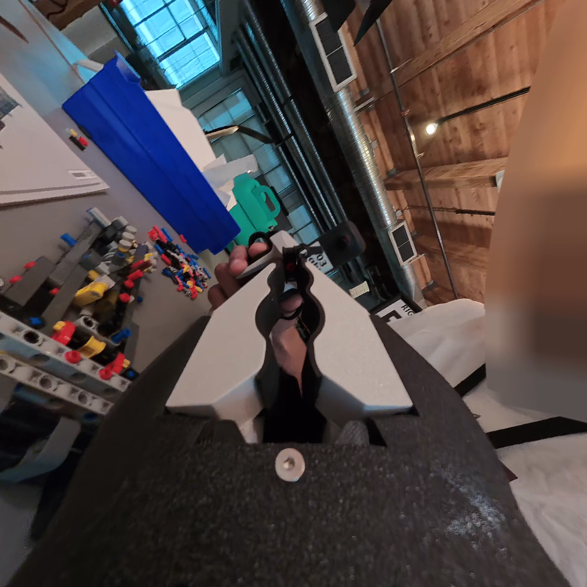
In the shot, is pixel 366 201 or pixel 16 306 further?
pixel 366 201

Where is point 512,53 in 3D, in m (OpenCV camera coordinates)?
(1.842, -2.017, 2.073)

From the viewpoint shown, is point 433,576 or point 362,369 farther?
point 362,369

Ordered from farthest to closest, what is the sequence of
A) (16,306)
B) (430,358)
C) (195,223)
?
(195,223)
(430,358)
(16,306)

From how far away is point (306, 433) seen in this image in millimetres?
271

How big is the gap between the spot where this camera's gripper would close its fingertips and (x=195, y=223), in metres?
0.370

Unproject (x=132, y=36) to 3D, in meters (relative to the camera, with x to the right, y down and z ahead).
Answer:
(-2.868, -4.587, 4.396)

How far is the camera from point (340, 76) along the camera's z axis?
9.709ft

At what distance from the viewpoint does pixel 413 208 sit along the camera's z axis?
438.5cm

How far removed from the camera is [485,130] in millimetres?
2608

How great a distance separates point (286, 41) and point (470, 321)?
5.919 metres

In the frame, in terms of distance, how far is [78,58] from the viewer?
0.581 meters

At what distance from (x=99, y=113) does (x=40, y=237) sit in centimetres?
28.8

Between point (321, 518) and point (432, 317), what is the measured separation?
0.439 meters

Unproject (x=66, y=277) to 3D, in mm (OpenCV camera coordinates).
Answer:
(-139, -10, 151)

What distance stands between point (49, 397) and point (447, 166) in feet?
13.677

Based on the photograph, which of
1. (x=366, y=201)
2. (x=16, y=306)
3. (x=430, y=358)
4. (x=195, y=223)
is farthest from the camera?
(x=366, y=201)

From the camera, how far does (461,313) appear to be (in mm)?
395

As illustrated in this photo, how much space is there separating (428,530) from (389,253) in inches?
181.72

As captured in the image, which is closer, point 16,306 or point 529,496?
point 16,306

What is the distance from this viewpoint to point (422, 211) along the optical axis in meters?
4.205

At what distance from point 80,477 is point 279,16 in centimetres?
617.0

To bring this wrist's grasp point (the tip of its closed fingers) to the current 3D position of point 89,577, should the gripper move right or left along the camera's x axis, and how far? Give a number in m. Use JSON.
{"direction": "left", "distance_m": 0.031}

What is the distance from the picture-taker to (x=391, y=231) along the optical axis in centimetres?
391.6

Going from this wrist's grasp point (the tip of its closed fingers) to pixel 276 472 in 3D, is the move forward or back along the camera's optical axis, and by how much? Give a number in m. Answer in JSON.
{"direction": "back", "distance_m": 0.104}

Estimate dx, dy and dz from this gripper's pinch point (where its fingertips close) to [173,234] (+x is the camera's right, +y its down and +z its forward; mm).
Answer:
(-212, -89, 282)

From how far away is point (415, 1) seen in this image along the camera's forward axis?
247.3 centimetres
